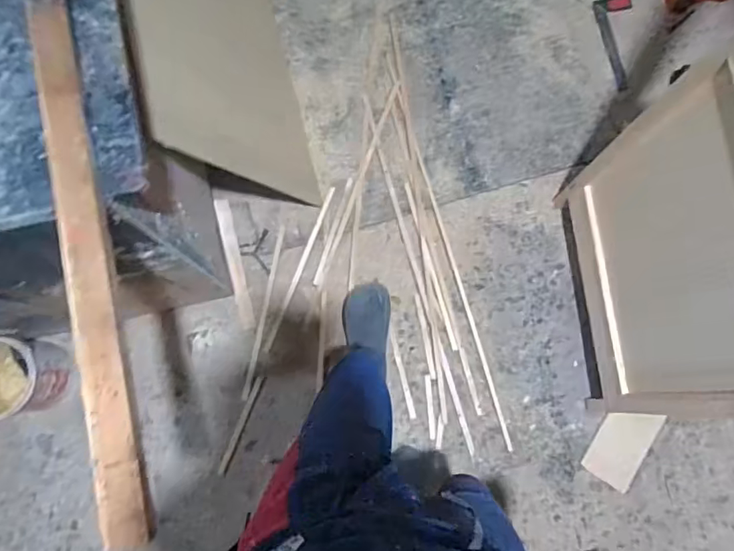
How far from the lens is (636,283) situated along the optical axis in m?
1.170

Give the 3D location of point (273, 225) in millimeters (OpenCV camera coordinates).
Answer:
(-259, -139, 1417)

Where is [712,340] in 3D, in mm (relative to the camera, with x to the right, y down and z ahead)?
(664, 125, 989)

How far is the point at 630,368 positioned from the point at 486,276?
0.438 meters

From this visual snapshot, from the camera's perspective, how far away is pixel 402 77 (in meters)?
1.524

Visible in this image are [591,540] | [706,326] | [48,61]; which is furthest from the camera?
[591,540]

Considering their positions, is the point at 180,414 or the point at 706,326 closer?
the point at 706,326

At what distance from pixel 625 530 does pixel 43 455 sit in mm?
1504

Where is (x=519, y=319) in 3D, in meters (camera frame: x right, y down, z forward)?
(0.427, 0.124, 1.438)

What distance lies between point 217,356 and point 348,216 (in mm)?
518

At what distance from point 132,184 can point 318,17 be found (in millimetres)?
1151

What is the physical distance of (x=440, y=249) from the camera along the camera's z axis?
4.758 ft

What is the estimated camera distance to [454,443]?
1.354 meters

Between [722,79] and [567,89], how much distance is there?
758 mm

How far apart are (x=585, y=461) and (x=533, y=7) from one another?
4.457ft

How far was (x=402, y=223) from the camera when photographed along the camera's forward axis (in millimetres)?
1436

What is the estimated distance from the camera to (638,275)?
116.5 centimetres

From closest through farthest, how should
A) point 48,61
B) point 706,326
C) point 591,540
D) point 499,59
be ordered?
point 48,61, point 706,326, point 591,540, point 499,59

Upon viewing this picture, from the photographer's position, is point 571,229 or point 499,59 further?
point 499,59

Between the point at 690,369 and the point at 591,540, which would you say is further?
the point at 591,540

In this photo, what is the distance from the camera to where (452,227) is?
1464 millimetres

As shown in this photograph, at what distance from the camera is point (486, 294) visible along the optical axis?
1453 millimetres

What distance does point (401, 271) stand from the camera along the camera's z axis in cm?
143.9
